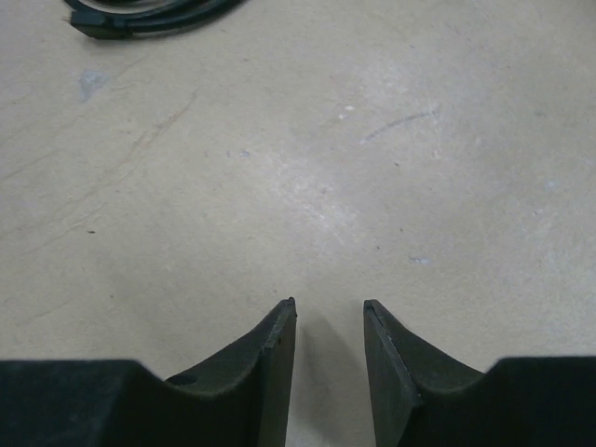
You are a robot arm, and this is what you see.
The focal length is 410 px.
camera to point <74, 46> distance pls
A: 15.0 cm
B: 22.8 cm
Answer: B
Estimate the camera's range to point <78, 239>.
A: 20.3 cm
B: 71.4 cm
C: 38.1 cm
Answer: A
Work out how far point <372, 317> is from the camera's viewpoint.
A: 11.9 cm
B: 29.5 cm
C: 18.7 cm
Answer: A
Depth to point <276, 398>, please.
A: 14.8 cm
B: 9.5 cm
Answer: B
